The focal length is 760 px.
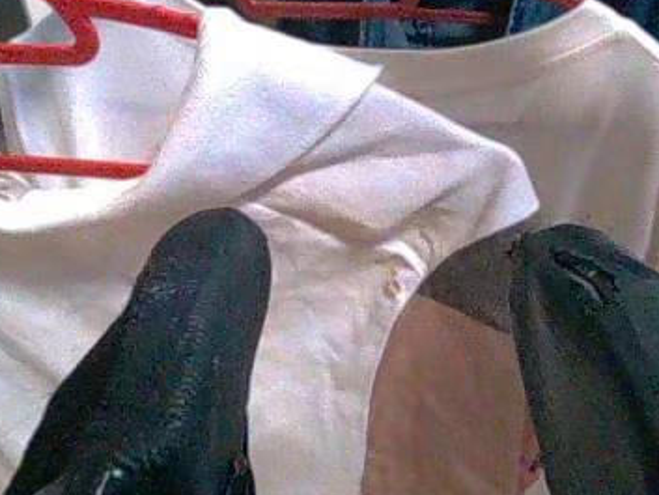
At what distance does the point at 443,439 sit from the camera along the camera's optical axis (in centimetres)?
30.7

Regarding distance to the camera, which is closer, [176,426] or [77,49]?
[176,426]

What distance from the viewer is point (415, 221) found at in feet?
0.86

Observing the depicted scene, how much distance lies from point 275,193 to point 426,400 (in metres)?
0.10

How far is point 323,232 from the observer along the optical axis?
0.890 ft

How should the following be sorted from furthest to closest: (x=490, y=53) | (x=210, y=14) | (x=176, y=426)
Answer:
(x=490, y=53) → (x=210, y=14) → (x=176, y=426)

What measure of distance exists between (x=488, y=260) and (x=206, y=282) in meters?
0.19

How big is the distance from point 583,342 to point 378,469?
0.27m

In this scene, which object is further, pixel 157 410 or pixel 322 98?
pixel 322 98

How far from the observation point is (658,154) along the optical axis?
1.036 feet

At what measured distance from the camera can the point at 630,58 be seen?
0.999 feet

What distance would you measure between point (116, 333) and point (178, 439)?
0.02 m

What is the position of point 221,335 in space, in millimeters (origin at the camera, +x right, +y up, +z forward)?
(-11, -9, 75)

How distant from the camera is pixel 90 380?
71mm

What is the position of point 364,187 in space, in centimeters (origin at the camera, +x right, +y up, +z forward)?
(1.2, 2.0, 25.3)

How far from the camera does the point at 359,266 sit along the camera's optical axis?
0.28 meters

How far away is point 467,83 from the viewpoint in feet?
1.06
